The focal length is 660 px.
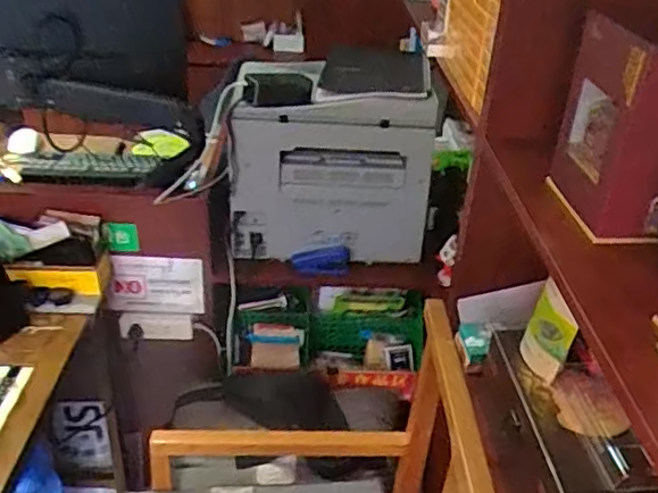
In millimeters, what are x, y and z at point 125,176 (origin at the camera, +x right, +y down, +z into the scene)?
(-447, -154, 1475)

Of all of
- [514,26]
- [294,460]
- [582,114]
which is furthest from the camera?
[294,460]

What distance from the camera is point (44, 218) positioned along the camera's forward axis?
1238 mm

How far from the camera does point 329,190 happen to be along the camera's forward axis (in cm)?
129.4

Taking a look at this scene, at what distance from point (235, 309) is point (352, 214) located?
318mm

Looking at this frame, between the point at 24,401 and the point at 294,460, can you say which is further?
the point at 294,460

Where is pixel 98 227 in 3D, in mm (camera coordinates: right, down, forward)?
(-428, -35, 1248)

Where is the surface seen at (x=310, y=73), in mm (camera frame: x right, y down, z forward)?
(-38, -369, 1400)

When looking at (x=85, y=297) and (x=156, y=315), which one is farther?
(x=156, y=315)

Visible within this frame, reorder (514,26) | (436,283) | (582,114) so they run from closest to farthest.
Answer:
(582,114), (514,26), (436,283)

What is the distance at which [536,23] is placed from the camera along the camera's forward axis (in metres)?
0.981

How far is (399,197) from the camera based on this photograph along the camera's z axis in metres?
1.311

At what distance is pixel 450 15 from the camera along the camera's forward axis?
4.195 feet

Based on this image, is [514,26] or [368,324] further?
[368,324]

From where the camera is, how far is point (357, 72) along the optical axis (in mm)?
1397

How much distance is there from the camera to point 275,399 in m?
1.330

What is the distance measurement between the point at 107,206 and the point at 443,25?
29.40 inches

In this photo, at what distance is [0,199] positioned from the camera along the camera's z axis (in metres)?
1.254

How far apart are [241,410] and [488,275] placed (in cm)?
57.1

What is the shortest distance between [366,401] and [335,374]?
85 millimetres

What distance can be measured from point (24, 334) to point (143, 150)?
1.748ft

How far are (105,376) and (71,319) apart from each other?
291 millimetres

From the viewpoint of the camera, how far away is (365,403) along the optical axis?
4.413 ft
